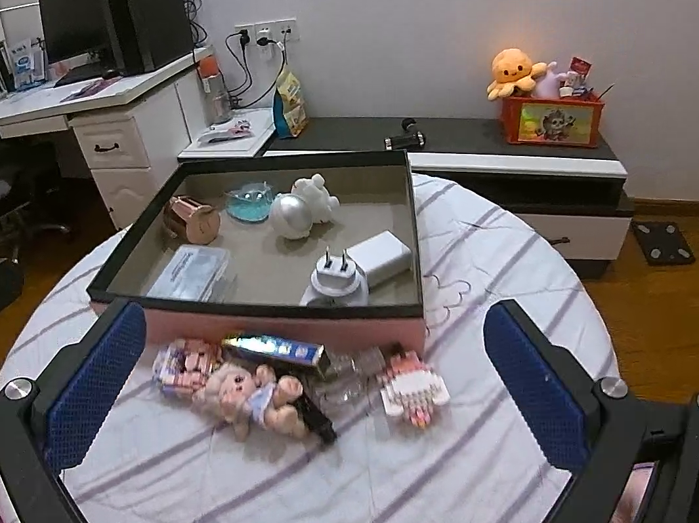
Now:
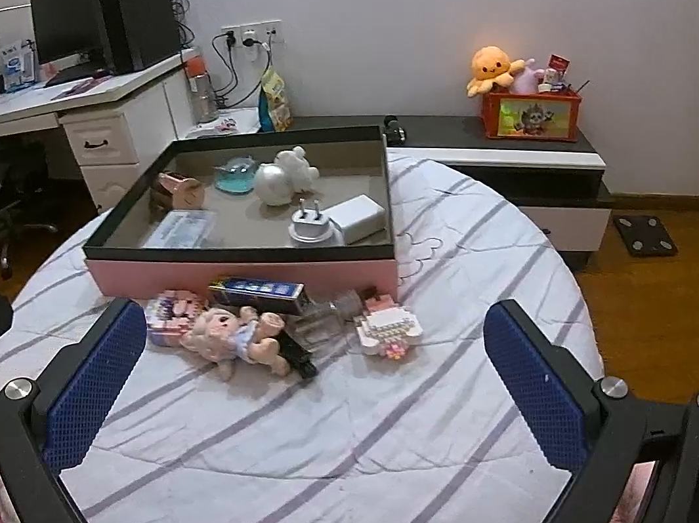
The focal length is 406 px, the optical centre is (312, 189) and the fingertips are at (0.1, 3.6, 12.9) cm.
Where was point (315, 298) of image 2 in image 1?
[336, 356]
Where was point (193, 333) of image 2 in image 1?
[206, 392]
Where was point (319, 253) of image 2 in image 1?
[344, 312]
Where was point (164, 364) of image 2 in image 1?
[176, 421]
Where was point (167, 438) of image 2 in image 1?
[181, 501]
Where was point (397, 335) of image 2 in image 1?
[423, 402]
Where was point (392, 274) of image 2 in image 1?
[419, 329]
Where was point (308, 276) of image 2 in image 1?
[329, 335]
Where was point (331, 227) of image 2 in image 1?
[356, 278]
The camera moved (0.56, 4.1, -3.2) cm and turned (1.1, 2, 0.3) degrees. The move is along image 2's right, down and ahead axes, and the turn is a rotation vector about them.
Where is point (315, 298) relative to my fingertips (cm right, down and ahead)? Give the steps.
Same point in image 1: (336, 356)
Lens distortion: too large to triangulate
Estimated depth ≈ 30.5 cm
Right of the camera ≈ 0.2 cm
Down from the camera ≈ 8.4 cm
Offset = (right, down, depth) - fingertips = (0.2, 8.4, 30.5) - (0.1, 3.6, 12.9) = (0.1, 4.8, 17.6) cm
Between the fingers? no
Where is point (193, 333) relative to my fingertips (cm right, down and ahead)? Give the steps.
Same point in image 1: (206, 392)
Lens distortion: too large to triangulate
Estimated depth ≈ 27.9 cm
Right of the camera ≈ -8.8 cm
Down from the camera ≈ 10.7 cm
Offset = (right, down, depth) - fingertips = (-8.8, 10.7, 27.9) - (0.1, 3.6, 12.9) = (-8.9, 7.1, 15.0) cm
Between the fingers? no
